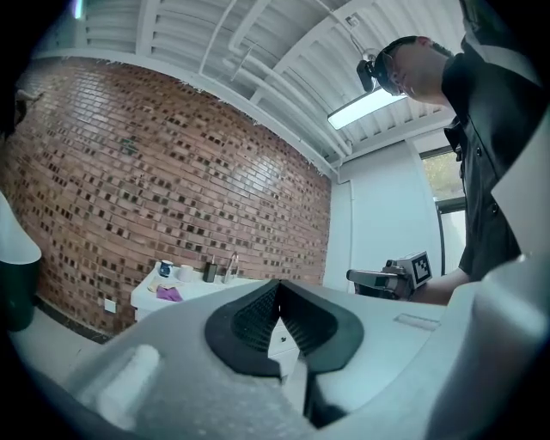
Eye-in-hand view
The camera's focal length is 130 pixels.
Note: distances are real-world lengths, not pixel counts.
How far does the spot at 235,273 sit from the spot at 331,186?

My estimate is 195.1 cm.

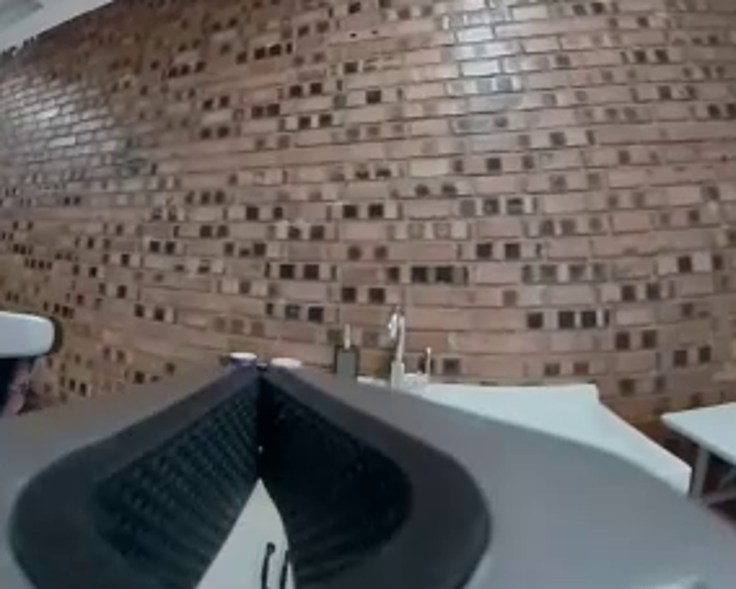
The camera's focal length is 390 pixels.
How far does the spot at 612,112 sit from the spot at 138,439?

My estimate is 129.8 cm.

